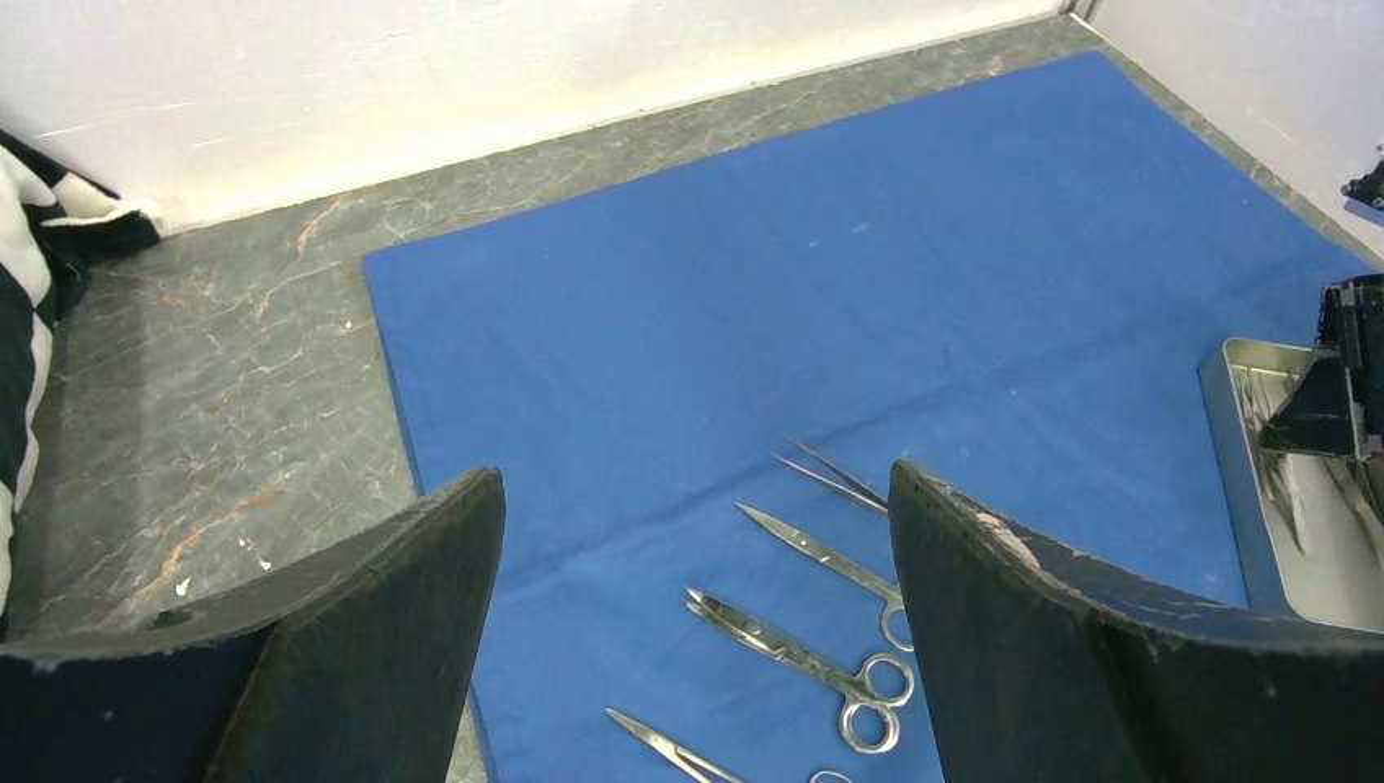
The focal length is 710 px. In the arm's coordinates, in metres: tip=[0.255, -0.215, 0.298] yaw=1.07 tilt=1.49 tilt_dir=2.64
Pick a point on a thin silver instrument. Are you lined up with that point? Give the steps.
Thin silver instrument: pixel (642, 729)
Going straight down, the gripper lands at: (690, 722)
Offset right in the image ~ -0.027 m
Offset up in the image ~ -0.003 m
Image right, in the arm's axes = (cos(yaw), sin(yaw)) = (cos(1.07), sin(1.07)) = (0.480, 0.877)
Image up, in the arm's axes = (-sin(yaw), cos(yaw)) = (-0.877, 0.480)
Move = offset right * image right + offset up * image up = -0.027 * (0.480, 0.877) + (-0.003) * (-0.877, 0.480) = (-0.010, -0.025) m
Goal = tip + move = (0.255, -0.215) + (-0.010, -0.025) = (0.245, -0.240) m
Length of the move = sqrt((-0.010)**2 + (-0.025)**2) = 0.027 m
Lined up (within 0.02 m)? 0.027 >= 0.02, so no
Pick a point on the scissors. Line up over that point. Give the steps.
Scissors: pixel (766, 640)
Going straight down, the gripper lands at: (690, 722)
Offset right in the image ~ 0.042 m
Offset up in the image ~ 0.044 m
Image right, in the arm's axes = (cos(yaw), sin(yaw)) = (cos(1.07), sin(1.07)) = (0.480, 0.877)
Image up, in the arm's axes = (-sin(yaw), cos(yaw)) = (-0.877, 0.480)
Move = offset right * image right + offset up * image up = 0.042 * (0.480, 0.877) + 0.044 * (-0.877, 0.480) = (-0.018, 0.058) m
Goal = tip + move = (0.255, -0.215) + (-0.018, 0.058) = (0.237, -0.157) m
Length of the move = sqrt((-0.018)**2 + 0.058**2) = 0.061 m
Lined up before moving (within 0.02 m)? 0.061 >= 0.02, so no
